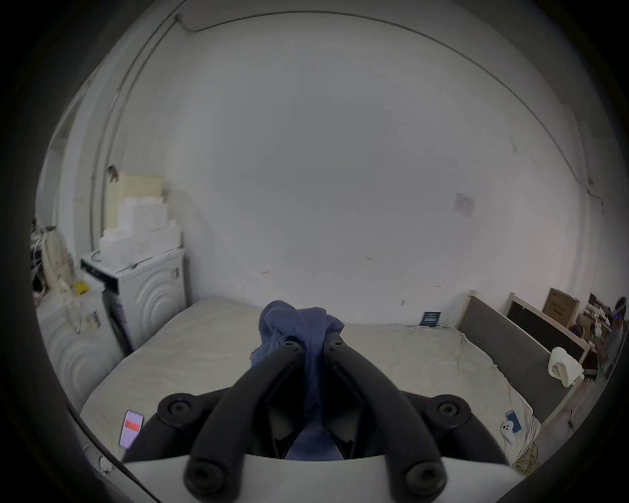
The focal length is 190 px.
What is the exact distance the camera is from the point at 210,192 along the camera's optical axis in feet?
3.573

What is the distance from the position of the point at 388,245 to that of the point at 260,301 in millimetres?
939

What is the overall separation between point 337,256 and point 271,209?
1.650ft

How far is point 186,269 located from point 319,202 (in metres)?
1.114

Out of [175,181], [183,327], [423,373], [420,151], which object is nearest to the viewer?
[423,373]

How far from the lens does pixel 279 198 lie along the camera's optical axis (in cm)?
109.0

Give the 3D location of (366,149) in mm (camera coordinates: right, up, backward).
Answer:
(317, 635, -1008)

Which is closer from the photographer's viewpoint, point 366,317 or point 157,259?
point 157,259

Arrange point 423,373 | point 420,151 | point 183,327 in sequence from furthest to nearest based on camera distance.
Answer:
point 420,151 → point 183,327 → point 423,373

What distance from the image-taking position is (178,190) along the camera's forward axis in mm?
1087

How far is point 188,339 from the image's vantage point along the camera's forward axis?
28.33 inches

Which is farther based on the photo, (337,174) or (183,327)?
(337,174)

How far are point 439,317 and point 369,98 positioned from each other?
171.3 centimetres

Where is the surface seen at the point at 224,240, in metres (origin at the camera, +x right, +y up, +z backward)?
(-0.605, 0.081, -1.153)

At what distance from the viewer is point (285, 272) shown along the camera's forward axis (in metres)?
1.181

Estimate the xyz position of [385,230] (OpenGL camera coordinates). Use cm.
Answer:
(44.2, 13.8, -111.1)

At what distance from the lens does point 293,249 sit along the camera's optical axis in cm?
115.0

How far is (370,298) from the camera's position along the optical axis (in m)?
1.204

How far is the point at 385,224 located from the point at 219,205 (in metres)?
1.088

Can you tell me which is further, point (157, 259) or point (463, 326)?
point (463, 326)

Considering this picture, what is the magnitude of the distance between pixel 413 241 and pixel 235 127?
1.421 meters

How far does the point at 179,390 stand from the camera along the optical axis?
44.4cm

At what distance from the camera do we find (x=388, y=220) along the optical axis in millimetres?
1098
